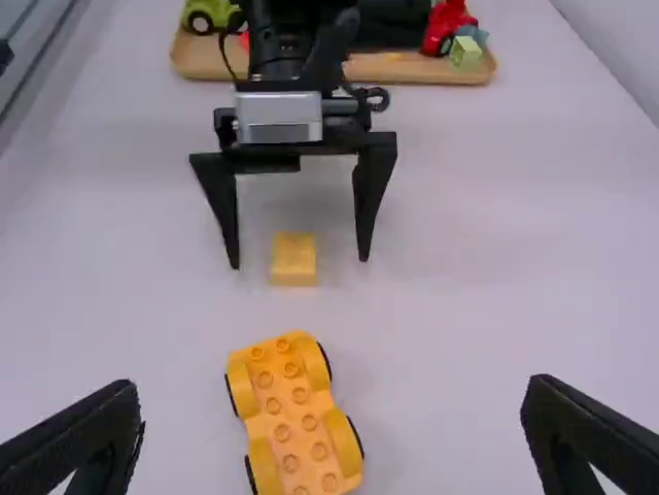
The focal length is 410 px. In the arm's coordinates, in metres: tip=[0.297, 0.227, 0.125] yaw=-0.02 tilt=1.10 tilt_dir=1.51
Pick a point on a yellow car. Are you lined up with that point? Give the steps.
Yellow car: pixel (305, 443)
Where the gripper would land if it went straight down: (314, 484)
Error right in the image ≈ -0.005 m
Error up in the image ≈ 0.019 m
Image right, in the arm's axes = (cos(yaw), sin(yaw)) = (cos(-0.02), sin(-0.02)) = (1.000, -0.020)
Image up, in the arm's axes = (-sin(yaw), cos(yaw)) = (0.020, 1.000)
Move = error right × image right + error up × image up = -0.005 × (1.000, -0.020) + 0.019 × (0.020, 1.000) = (-0.005, 0.019) m
Goal = tip + move = (0.297, 0.227) + (-0.005, 0.019) = (0.292, 0.246) m
Distance to move = √((-0.005)² + 0.019²) = 0.01965 m
Lined up (within 0.02 m)? 0.01965 < 0.02, so yes
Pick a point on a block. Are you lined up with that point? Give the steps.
Block: pixel (293, 268)
Where the gripper would land if it went straight down: (314, 484)
Error right in the image ≈ -0.018 m
Error up in the image ≈ 0.135 m
Image right, in the arm's axes = (cos(yaw), sin(yaw)) = (cos(-0.02), sin(-0.02)) = (1.000, -0.020)
Image up, in the arm's axes = (-sin(yaw), cos(yaw)) = (0.020, 1.000)
Move = error right × image right + error up × image up = -0.018 × (1.000, -0.020) + 0.135 × (0.020, 1.000) = (-0.015, 0.135) m
Goal = tip + move = (0.297, 0.227) + (-0.015, 0.135) = (0.282, 0.362) m
Distance to move = √((-0.015)² + 0.135²) = 0.136 m
Lined up (within 0.02 m)? 0.136 ≥ 0.02, so no
